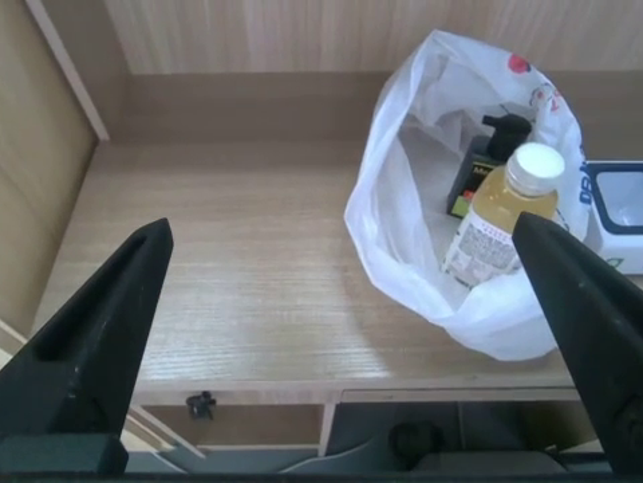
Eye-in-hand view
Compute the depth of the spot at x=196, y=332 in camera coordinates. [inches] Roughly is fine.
It's roughly 17 inches from the lens.

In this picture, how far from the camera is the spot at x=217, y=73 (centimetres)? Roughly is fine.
Approximately 67 centimetres.

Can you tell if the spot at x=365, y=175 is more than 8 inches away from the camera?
Yes.

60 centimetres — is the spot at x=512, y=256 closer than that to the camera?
Yes.

